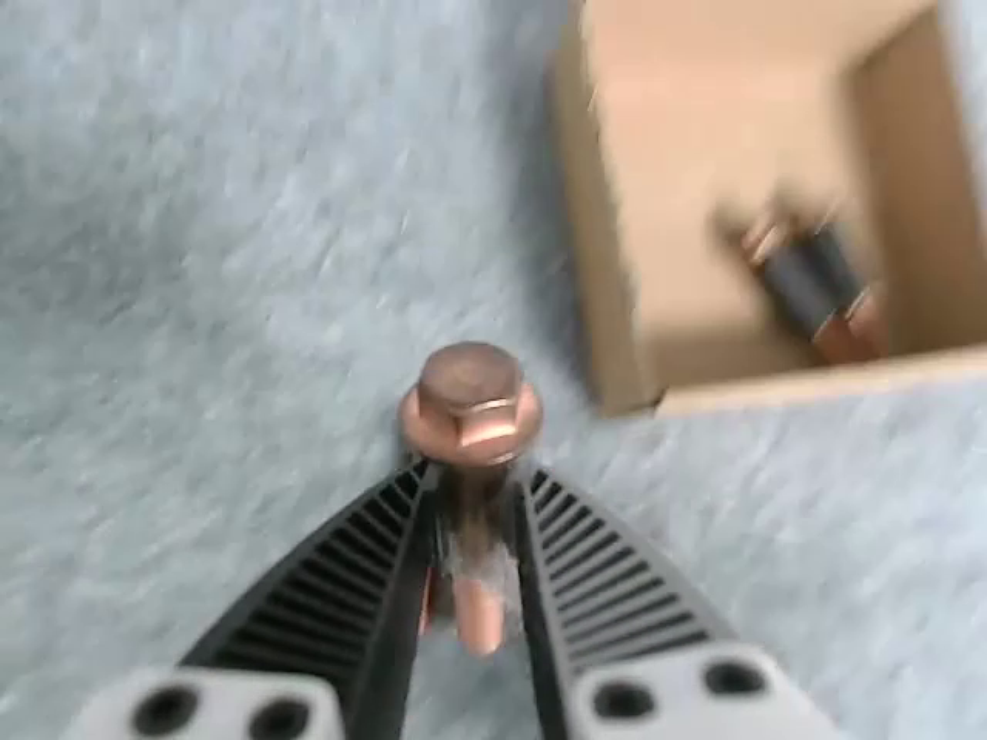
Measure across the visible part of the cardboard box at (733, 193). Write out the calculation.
Actual size ≈ 15.9 cm
Opposite edges: (571, 217), (972, 160)
Size in the image = √((972 − 571)² + (217 − 160)²) = 405 px
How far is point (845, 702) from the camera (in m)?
0.272
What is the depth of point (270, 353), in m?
0.252
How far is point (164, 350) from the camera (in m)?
0.244
